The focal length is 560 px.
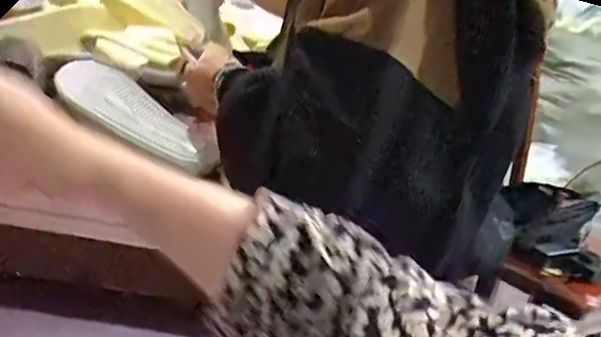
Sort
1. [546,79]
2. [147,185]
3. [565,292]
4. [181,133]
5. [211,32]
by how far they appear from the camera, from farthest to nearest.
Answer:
[546,79]
[565,292]
[211,32]
[181,133]
[147,185]

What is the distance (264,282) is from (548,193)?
1511 mm

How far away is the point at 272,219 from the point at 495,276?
4.438ft

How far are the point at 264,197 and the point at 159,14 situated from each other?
99.9cm

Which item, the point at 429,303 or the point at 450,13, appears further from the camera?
the point at 450,13

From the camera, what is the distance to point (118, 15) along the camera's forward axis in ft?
3.860

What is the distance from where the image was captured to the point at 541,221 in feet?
5.173

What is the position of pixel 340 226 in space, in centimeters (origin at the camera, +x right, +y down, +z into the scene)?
(2.7, 3.8, 36.8)

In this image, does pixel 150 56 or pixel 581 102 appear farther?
pixel 581 102

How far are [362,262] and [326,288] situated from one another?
0.029 m

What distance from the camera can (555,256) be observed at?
4.845ft

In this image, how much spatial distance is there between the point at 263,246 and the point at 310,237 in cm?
3.1

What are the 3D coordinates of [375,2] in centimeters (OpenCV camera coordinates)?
(8.1, -17.9, 60.0)

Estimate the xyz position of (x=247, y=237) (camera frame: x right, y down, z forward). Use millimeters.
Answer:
(-33, 42, 342)

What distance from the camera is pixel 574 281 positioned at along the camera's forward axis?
1.385 meters

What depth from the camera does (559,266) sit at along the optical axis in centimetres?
148.7

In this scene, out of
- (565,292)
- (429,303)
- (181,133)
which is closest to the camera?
(429,303)

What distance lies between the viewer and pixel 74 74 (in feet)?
2.627

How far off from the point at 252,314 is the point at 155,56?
2.573 ft

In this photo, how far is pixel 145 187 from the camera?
0.347m

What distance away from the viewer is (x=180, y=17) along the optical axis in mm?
1212

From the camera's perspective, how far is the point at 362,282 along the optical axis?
34.0 centimetres

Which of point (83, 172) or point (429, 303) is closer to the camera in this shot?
point (429, 303)
